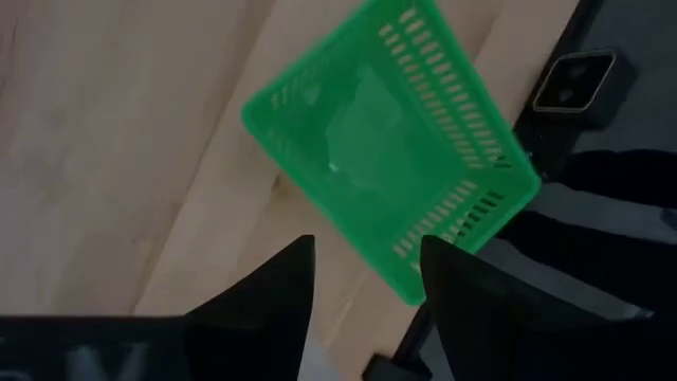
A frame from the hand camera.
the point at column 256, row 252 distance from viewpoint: 0.234 m
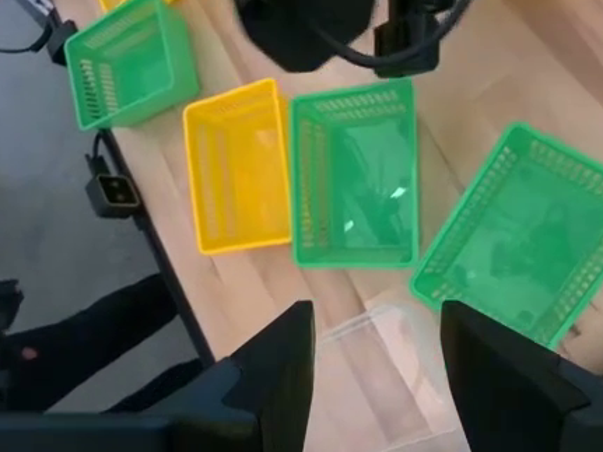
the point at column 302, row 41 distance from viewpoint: 0.210 m
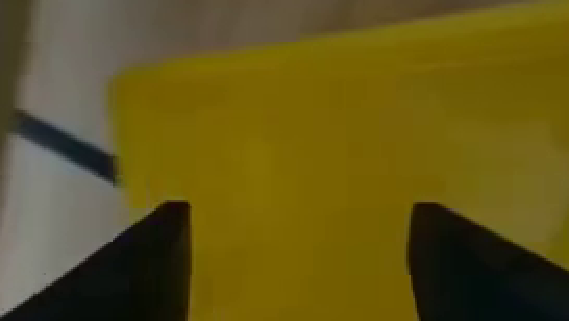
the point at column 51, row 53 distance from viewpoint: 0.300 m
